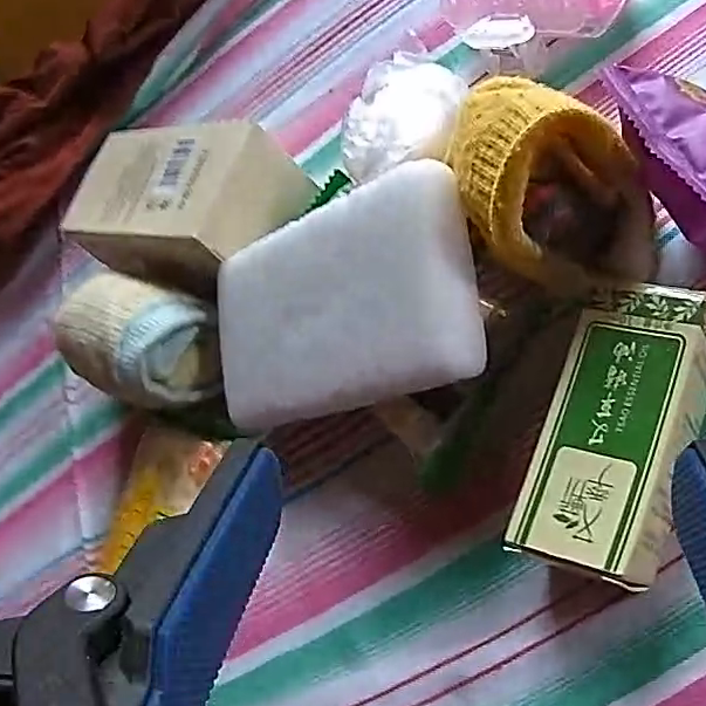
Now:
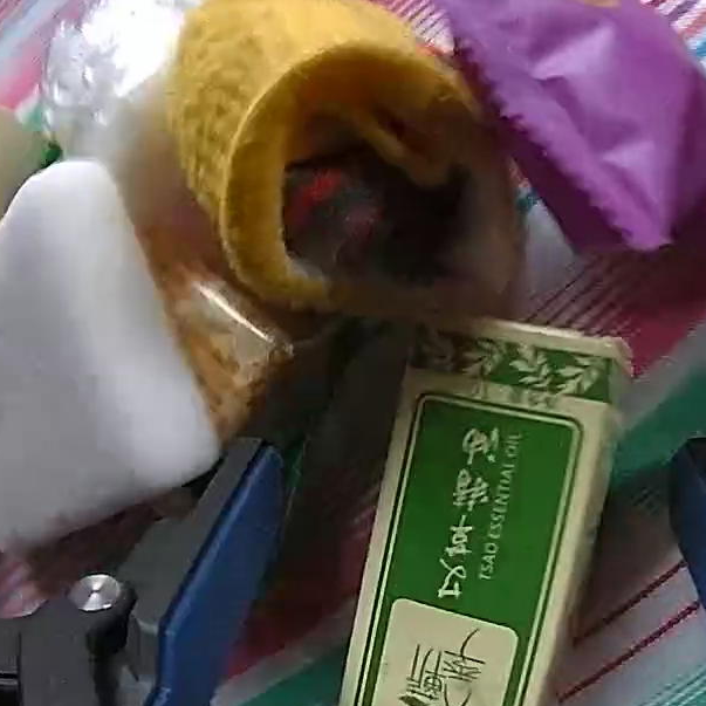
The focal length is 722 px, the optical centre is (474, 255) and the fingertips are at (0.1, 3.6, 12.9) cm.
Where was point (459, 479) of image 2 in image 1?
[609, 371]
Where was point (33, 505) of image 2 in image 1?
[305, 383]
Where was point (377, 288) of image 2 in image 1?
[566, 268]
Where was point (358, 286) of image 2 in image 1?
[556, 261]
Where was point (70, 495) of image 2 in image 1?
[354, 378]
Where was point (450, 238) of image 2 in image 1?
[612, 241]
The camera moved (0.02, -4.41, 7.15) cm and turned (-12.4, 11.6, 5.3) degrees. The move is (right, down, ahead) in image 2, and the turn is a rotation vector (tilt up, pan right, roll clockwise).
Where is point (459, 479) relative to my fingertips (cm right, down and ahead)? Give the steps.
Same point in image 1: (609, 371)
Lens distortion: small
Corrected for the turn = (609, 371) rotated by (12.4, -11.6, -5.3) degrees = (463, 207)
Parallax in y = 207 - 479 = -272 px
Pixels from centre = 207 - 255 = -48 px
Depth = (focal length * move down - pixels from centre * move ahead) / parallax = (722 * (-4.41) - (-48) * 7.15) / (-272) = (-3184.02 - (-343.2)) / (-272) = -2840.82 / (-272) = 10.4 cm
Right of the camera = (x - centre x) * depth / focal length = (459 - 474) * 10.4 / 722 = -0.2 cm
Down from the camera = (y - centre y) * depth / focal length = (479 - 255) * 10.4 / 722 = 3.2 cm
From the fingertips = (right, down, depth) - fingertips = (-0.2, 3.2, 10.4) - (0.1, 3.6, 12.9) = (-0.3, -0.4, -2.5) cm
If I closed now, would that point be between the fingertips? yes
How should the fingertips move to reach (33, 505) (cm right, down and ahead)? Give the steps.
Same point in image 1: (305, 383)
Lens distortion: too large to triangulate
Estimated depth: about 11.7 cm
Right of the camera: about -8.7 cm
Down from the camera: about 4.9 cm
From the fingertips = (right, down, depth) - fingertips = (-8.7, 4.9, 11.7) - (0.1, 3.6, 12.9) = (-8.8, 1.3, -1.2) cm
If I closed now, would that point be between the fingertips? no
